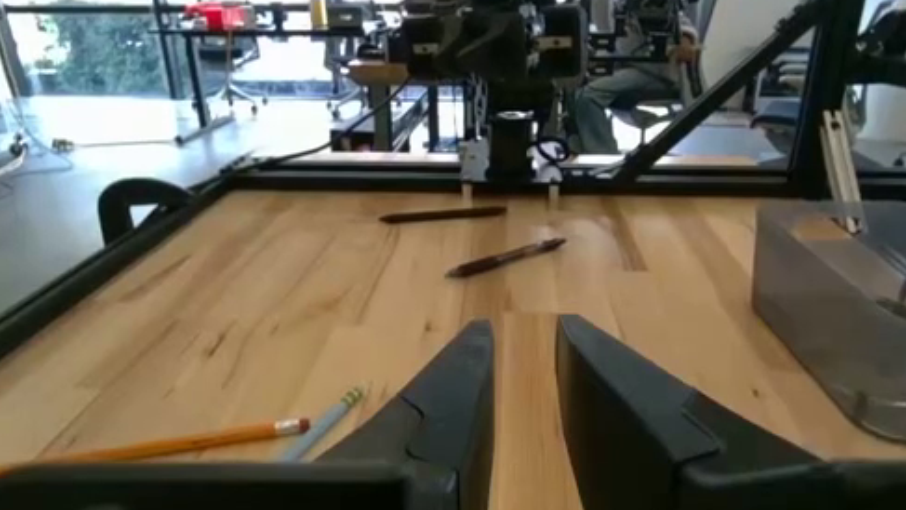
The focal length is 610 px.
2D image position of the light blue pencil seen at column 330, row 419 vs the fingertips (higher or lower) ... Lower.
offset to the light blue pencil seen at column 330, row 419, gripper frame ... 93 millimeters left, then 172 millimeters down, then 209 millimeters forward.
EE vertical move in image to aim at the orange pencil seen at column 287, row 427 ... Down.
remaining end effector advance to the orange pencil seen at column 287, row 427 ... 199 millimeters.
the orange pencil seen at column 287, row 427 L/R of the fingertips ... Left.
